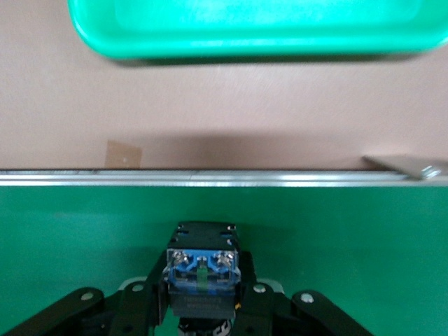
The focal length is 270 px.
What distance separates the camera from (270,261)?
0.156 meters

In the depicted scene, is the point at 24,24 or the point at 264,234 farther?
the point at 24,24

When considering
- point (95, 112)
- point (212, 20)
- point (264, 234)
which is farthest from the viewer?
point (95, 112)

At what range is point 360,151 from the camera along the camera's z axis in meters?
0.207

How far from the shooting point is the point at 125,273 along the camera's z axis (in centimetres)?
16.4

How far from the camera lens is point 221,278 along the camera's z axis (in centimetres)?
12.5

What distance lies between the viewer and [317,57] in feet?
0.635

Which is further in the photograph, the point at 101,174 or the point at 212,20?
the point at 212,20

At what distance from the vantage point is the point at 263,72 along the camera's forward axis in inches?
7.81

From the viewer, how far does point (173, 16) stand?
19.3 cm

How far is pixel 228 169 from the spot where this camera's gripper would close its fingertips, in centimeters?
8.1

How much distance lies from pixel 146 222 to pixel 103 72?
0.412ft

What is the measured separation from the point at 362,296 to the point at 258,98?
147 mm

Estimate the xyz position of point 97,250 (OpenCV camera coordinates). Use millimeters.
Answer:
(-77, 49, 161)

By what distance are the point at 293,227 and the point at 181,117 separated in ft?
0.389

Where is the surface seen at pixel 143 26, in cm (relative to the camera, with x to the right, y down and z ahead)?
(-5.9, -10.3, 19.5)

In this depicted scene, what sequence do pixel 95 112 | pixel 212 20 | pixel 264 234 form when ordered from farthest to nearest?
pixel 95 112, pixel 212 20, pixel 264 234

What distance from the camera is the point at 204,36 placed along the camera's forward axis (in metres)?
0.179

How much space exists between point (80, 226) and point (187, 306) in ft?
0.263

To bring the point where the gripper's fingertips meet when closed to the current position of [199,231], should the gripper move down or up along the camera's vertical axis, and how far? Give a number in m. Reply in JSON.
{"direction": "up", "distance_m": 0.027}

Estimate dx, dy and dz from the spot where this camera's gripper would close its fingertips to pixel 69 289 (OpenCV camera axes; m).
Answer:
(-0.087, 0.016, 0.005)

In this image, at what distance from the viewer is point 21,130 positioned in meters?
0.221

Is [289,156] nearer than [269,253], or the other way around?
[269,253]

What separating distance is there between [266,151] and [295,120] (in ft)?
0.104

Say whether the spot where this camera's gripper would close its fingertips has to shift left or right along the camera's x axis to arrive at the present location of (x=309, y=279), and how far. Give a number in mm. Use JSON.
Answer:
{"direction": "right", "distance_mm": 59}

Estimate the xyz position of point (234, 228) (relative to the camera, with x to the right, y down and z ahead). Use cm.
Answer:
(0.5, 3.2, 14.7)

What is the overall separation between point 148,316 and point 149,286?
24 millimetres
